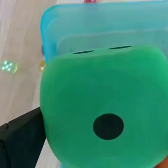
Relative to my fingertips, how far to the side is the tray at (129,23) (cm)? Roughly is fine.
Answer:
Just about 4 centimeters right.
How much reach is still needed along the approach axis to get level with the tray at (129,23) (cm)? Roughly is fine.
Answer:
About 13 centimeters, forward only.
the green die at (108,97) less than 8 centimeters from the end effector fingertips
Answer:
yes
